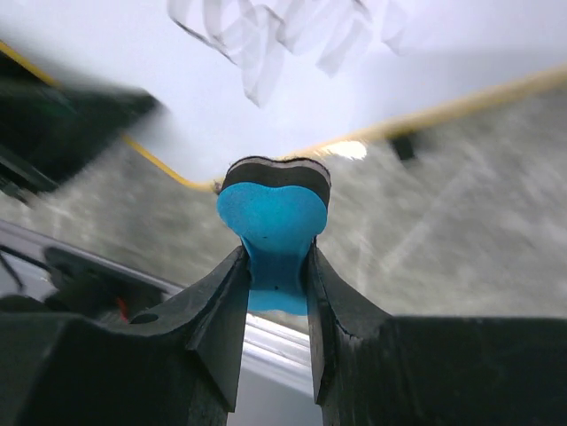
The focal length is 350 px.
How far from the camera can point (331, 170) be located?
0.288 metres

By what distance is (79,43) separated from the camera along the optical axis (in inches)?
7.24

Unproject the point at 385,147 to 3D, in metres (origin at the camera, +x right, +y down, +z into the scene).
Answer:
(0.072, -0.048, 0.265)

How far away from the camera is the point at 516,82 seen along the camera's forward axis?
21.7 centimetres

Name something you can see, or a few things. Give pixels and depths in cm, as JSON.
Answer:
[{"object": "blue eraser", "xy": [274, 217], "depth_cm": 11.8}]

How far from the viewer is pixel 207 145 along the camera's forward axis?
0.245m

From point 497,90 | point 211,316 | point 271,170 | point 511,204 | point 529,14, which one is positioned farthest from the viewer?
point 511,204

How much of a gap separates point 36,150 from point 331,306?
0.214m

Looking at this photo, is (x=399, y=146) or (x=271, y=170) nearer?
(x=271, y=170)

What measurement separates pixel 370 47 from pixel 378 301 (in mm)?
221

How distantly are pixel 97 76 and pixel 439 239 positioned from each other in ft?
0.866

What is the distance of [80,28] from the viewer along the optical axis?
0.178 metres

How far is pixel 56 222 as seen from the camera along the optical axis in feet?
1.514

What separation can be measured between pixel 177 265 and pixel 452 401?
0.407 m

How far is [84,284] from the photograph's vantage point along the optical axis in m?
0.437

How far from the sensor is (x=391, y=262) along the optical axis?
11.89 inches

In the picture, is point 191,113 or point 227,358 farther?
point 191,113

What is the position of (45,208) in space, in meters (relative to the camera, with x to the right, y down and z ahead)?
(-0.326, -0.004, 0.458)
